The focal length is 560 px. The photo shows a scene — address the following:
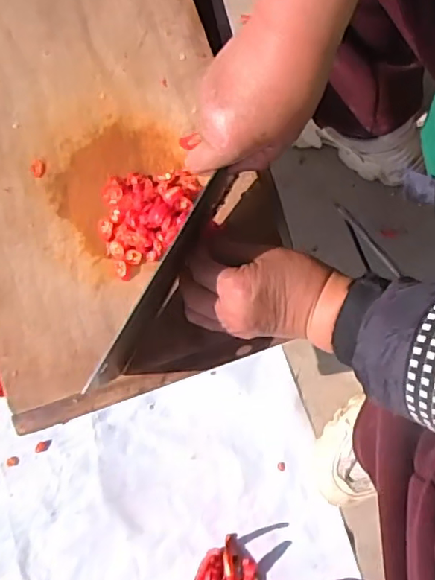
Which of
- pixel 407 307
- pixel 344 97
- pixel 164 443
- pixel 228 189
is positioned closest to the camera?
pixel 407 307

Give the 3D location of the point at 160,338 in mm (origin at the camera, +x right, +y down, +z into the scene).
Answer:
(-43, 37, 461)

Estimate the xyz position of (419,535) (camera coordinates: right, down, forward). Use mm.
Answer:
(122, 146, 331)

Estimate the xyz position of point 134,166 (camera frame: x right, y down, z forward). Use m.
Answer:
(-0.069, -0.107, 0.485)

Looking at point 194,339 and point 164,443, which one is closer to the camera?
point 194,339

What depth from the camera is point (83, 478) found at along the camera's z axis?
70.0 centimetres

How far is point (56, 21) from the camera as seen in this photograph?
1.678 feet

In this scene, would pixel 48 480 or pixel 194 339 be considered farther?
pixel 48 480

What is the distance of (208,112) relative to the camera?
0.346 metres

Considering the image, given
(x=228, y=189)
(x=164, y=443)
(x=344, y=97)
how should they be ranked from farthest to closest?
(x=164, y=443), (x=344, y=97), (x=228, y=189)

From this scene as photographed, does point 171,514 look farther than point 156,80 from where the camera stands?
Yes

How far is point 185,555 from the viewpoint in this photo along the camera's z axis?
0.688m

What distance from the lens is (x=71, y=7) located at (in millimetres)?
512

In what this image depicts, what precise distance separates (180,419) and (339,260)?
28.1 cm

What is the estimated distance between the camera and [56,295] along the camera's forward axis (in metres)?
0.480

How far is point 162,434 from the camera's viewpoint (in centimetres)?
68.4

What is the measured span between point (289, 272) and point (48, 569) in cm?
51.3

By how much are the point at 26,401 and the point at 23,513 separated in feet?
1.025

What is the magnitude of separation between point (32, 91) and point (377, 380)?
38.5 centimetres

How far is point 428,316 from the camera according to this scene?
0.329 meters

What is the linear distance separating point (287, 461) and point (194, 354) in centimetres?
29.2

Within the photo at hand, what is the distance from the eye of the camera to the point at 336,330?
1.258 ft

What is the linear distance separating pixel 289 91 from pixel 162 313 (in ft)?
0.693
